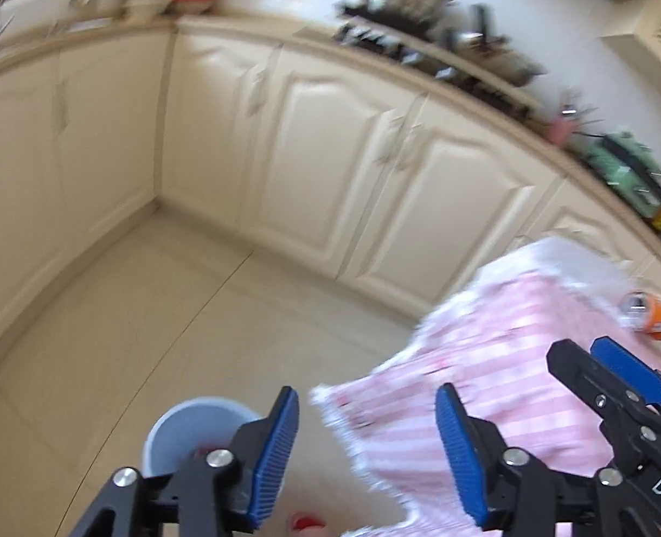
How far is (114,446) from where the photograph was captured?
0.608 m

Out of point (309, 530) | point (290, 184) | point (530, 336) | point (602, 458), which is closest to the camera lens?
point (602, 458)

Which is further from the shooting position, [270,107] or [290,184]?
[290,184]

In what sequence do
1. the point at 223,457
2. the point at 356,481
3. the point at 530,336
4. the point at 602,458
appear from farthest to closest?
the point at 356,481, the point at 530,336, the point at 602,458, the point at 223,457

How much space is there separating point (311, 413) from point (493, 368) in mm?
694

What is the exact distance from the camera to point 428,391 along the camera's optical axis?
298 millimetres

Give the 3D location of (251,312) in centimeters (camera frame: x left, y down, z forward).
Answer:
(25.2, 13.6, 104.3)

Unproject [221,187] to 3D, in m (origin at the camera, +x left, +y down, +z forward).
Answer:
(0.378, -0.283, 1.094)

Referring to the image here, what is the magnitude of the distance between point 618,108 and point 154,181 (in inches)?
73.68

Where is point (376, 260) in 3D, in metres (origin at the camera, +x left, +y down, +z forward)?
(-0.143, -0.027, 1.046)

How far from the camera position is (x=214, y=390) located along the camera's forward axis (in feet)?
2.668

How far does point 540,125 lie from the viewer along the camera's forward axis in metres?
1.035

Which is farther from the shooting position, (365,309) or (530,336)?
(365,309)

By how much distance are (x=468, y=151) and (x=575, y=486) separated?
83.5 centimetres

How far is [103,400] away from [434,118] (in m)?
1.106

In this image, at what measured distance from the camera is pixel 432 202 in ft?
2.856

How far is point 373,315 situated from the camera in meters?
1.178

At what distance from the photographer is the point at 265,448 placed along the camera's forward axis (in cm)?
7.8

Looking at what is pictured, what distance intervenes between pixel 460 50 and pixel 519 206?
0.488 meters

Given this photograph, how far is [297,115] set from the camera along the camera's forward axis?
864 mm

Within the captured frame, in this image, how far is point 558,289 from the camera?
295 mm

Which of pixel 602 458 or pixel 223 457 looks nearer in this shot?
pixel 223 457

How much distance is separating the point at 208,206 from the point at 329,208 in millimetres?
477
